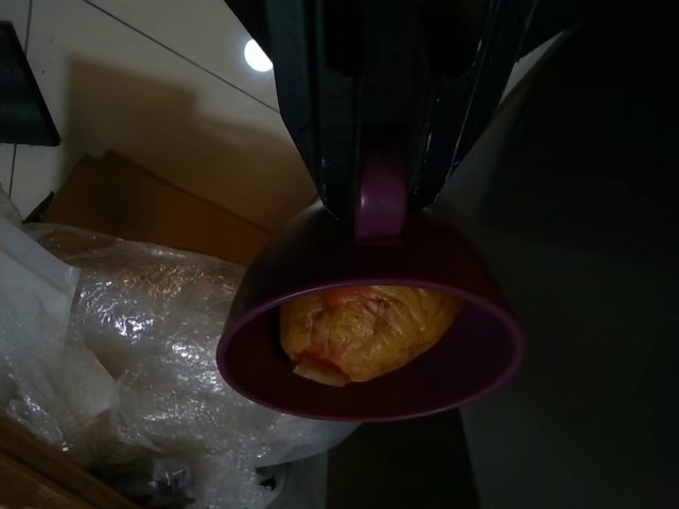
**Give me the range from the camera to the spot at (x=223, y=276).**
The photo places the spot at (x=223, y=276) at a depth of 65.6cm.

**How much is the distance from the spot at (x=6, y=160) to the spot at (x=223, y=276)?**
The distance separating the spot at (x=6, y=160) and the spot at (x=223, y=276) is roughly 64.2cm.

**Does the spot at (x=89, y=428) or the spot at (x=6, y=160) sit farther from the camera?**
For the spot at (x=89, y=428) versus the spot at (x=6, y=160), the deeper object is the spot at (x=6, y=160).

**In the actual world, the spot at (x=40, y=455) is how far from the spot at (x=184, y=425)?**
The Euclidean distance from the spot at (x=40, y=455) to the spot at (x=184, y=425) measures 18.1cm.

